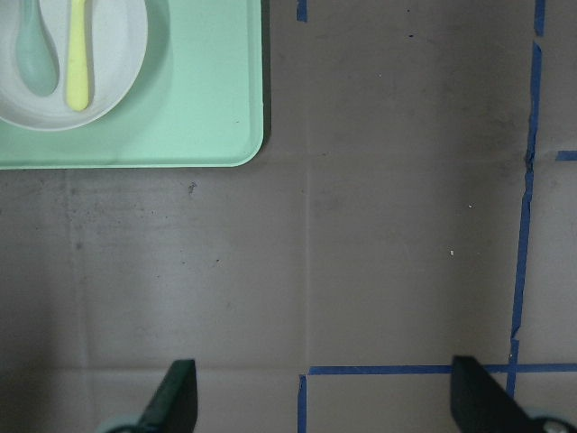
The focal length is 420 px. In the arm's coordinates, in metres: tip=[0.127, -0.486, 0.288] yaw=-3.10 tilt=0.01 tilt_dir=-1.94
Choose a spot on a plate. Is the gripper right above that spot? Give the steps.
Plate: pixel (117, 31)
Spot straight below the gripper: (302, 247)
Gap right in the picture ≈ -0.177 m
Gap up in the picture ≈ 0.221 m
Picture right, in the arm's axes = (cos(yaw), sin(yaw)) = (cos(-3.10), sin(-3.10)) = (-0.999, -0.042)
Picture up, in the arm's axes = (-sin(yaw), cos(yaw)) = (0.042, -0.999)
Move = gap right × picture right + gap up × picture up = -0.177 × (-0.999, -0.042) + 0.221 × (0.042, -0.999) = (0.186, -0.213) m
New position = tip + move = (0.127, -0.486) + (0.186, -0.213) = (0.313, -0.699) m
Distance to move = √(0.186² + (-0.213)²) = 0.283 m
Lined up (within 0.02 m)? 0.283 ≥ 0.02, so no
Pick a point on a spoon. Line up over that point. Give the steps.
Spoon: pixel (37, 60)
Spot straight below the gripper: (302, 247)
Gap right in the picture ≈ -0.258 m
Gap up in the picture ≈ 0.195 m
Picture right, in the arm's axes = (cos(yaw), sin(yaw)) = (cos(-3.10), sin(-3.10)) = (-0.999, -0.042)
Picture up, in the arm's axes = (-sin(yaw), cos(yaw)) = (0.042, -0.999)
Move = gap right × picture right + gap up × picture up = -0.258 × (-0.999, -0.042) + 0.195 × (0.042, -0.999) = (0.266, -0.184) m
New position = tip + move = (0.127, -0.486) + (0.266, -0.184) = (0.393, -0.670) m
Distance to move = √(0.266² + (-0.184)²) = 0.323 m
Already lined up (within 0.02 m)? 0.323 ≥ 0.02, so no
